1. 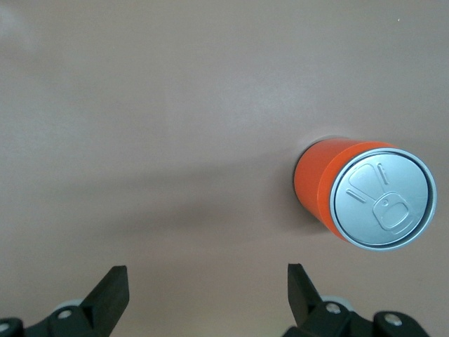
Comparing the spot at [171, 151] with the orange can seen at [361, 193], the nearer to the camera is the orange can seen at [361, 193].
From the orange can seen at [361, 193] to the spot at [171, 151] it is 39.8cm.
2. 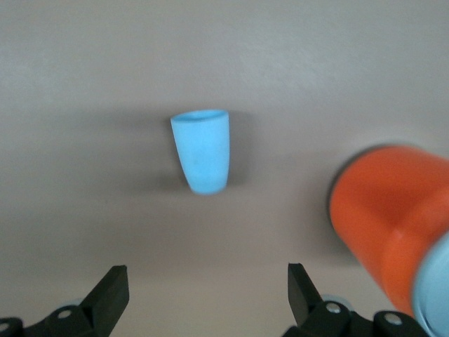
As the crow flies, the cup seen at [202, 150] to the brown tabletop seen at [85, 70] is 21.1cm.
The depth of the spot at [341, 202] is 38.6cm.
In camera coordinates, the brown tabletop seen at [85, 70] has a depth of 38.5cm.
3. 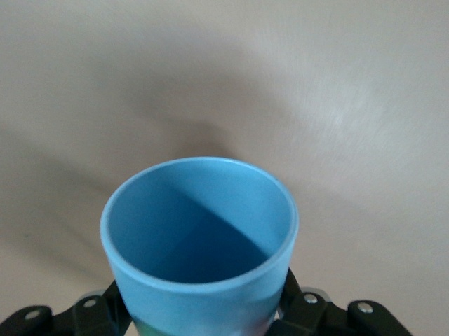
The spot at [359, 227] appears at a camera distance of 21.4cm.
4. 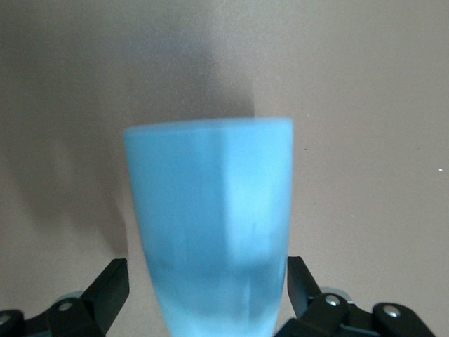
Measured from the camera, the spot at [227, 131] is 10.9cm away.
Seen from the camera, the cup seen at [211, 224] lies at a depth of 11.4cm.
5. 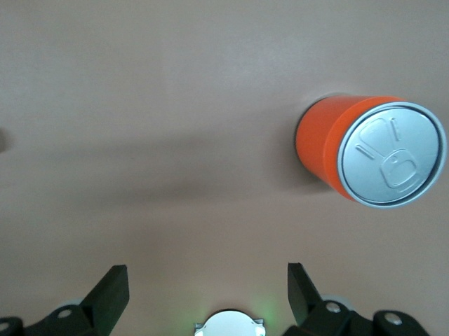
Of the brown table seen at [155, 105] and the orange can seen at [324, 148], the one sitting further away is the brown table.
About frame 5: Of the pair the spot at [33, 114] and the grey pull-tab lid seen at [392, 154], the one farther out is the spot at [33, 114].
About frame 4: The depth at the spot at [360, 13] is 17.6cm.
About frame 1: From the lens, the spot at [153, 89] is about 59.9cm away.
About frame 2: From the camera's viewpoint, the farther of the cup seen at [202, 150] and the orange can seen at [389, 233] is the cup.
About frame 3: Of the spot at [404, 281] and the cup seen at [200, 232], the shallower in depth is the cup seen at [200, 232].
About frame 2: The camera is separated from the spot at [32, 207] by 45.1cm.
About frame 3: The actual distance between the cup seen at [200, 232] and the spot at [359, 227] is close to 13.4cm.
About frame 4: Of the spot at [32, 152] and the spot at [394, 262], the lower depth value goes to the spot at [32, 152].
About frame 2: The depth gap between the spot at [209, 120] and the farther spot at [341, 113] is 5.9cm.
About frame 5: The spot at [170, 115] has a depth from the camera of 58.4cm.
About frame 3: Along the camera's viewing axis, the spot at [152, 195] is 13.3cm out.
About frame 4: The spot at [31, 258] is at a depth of 15.4cm.
